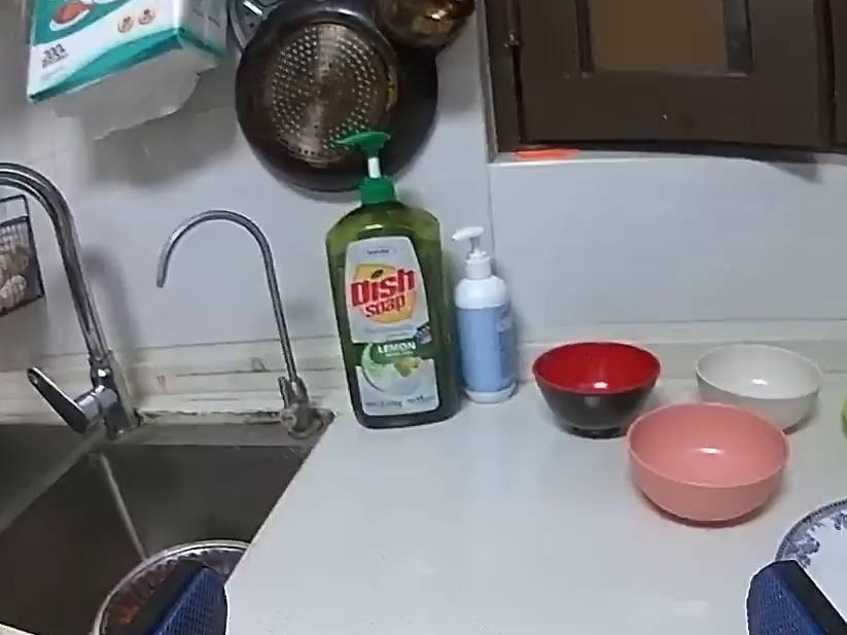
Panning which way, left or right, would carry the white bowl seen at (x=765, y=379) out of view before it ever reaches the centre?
left
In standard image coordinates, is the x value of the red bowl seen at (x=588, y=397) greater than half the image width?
yes
